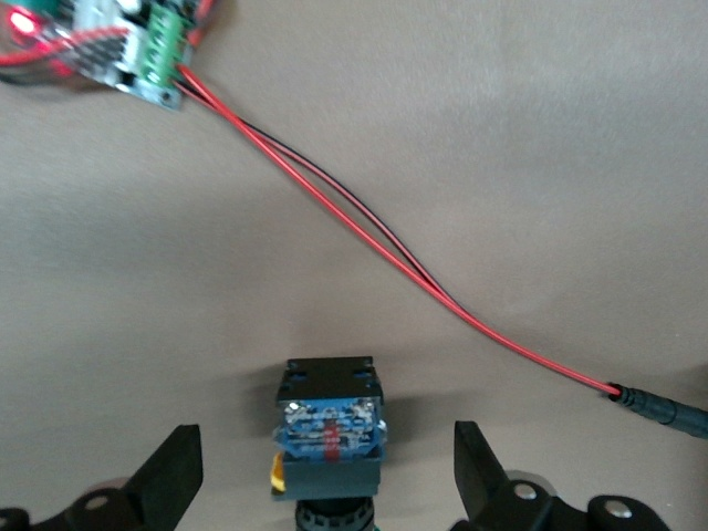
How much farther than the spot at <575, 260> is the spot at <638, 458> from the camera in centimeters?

2.4 centimeters

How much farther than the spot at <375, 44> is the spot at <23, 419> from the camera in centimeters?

2.8 centimeters

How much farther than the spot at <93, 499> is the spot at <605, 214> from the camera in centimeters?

4.9 centimeters

